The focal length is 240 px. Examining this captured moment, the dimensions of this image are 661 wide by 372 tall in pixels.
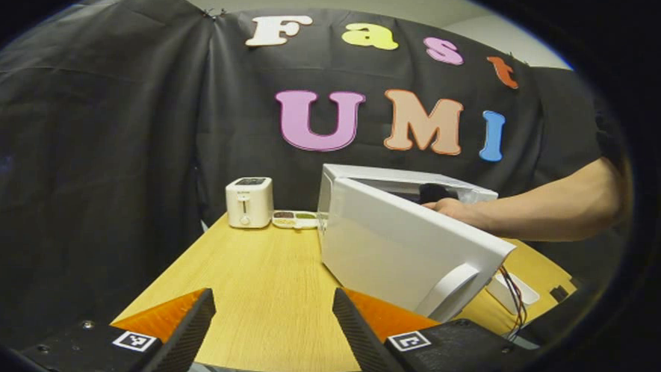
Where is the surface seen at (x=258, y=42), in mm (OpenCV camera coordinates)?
(-218, -595, 689)

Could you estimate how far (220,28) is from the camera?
0.65m

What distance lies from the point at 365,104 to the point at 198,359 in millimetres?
893

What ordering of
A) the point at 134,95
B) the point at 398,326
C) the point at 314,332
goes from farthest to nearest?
1. the point at 134,95
2. the point at 314,332
3. the point at 398,326

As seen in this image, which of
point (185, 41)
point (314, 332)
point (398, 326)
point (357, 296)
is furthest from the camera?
point (185, 41)

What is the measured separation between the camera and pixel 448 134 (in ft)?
2.86

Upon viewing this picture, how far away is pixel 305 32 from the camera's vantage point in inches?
27.69

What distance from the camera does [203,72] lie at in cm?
67.4

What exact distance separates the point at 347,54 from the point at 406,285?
83.0cm

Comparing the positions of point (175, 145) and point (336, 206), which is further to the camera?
point (175, 145)

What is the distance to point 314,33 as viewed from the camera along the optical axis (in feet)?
2.33

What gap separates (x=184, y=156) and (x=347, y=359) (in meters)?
0.78

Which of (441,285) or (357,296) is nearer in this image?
(357,296)

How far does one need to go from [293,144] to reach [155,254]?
62.3cm

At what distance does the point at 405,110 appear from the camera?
823 millimetres

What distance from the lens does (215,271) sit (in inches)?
16.57

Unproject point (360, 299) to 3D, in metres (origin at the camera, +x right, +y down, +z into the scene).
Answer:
(0.021, 0.073, 0.124)

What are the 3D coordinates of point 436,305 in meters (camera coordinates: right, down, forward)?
(0.111, 0.124, 0.188)

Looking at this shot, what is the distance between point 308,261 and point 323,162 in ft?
1.39

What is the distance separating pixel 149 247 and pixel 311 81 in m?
0.82

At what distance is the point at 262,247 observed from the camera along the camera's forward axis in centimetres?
57.3

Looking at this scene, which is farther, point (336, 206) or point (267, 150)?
point (267, 150)

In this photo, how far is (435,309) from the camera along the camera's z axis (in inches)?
7.48
